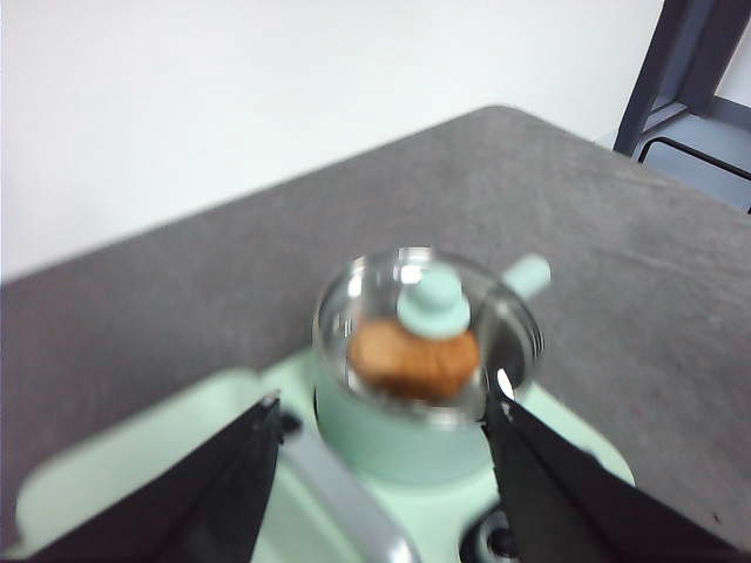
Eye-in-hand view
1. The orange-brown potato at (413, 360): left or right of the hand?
Right
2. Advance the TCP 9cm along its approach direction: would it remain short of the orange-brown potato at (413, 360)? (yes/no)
Yes
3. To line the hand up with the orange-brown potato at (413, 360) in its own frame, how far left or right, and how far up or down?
Right 1.9cm, then down 10.4cm
